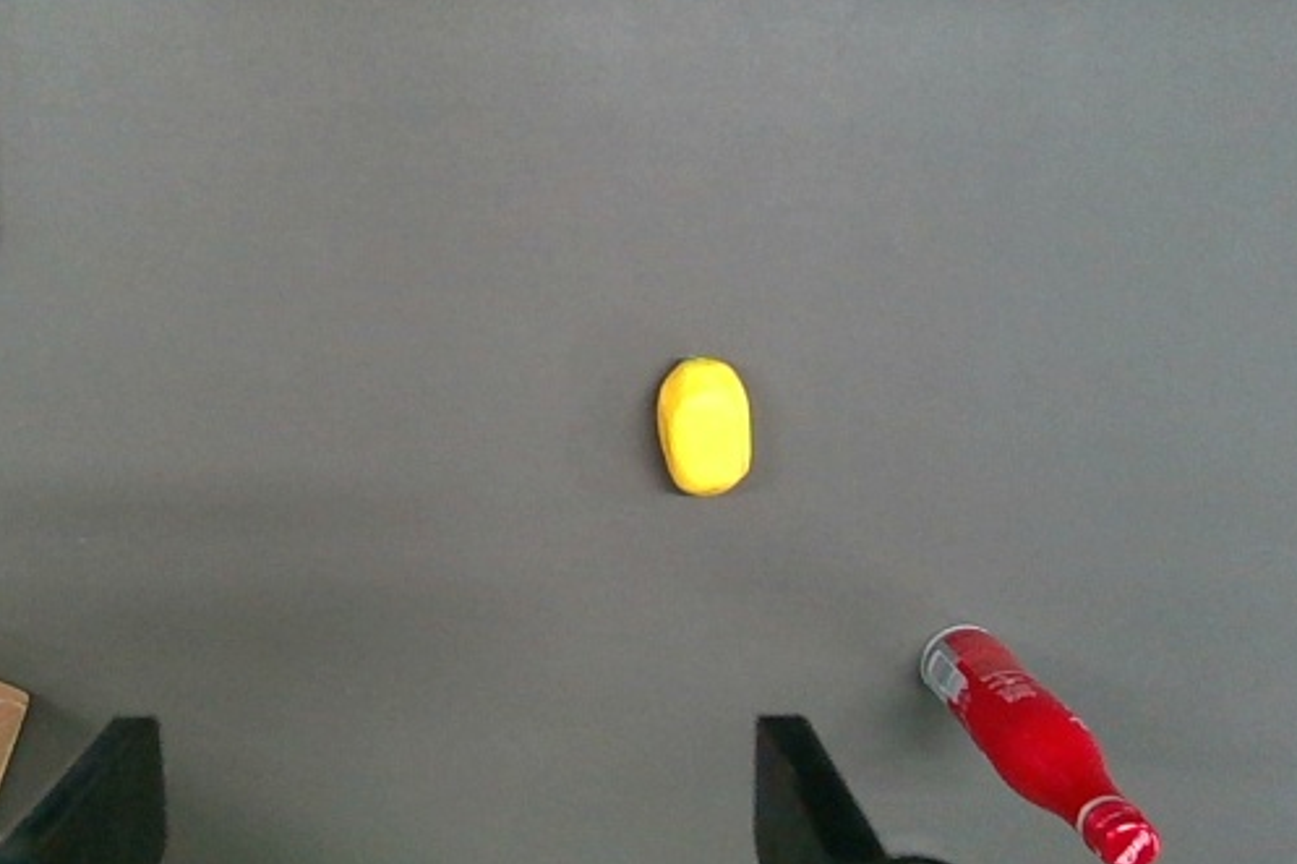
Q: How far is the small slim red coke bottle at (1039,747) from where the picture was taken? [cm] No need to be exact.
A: 51
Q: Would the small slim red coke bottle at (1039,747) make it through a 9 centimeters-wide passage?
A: Yes.
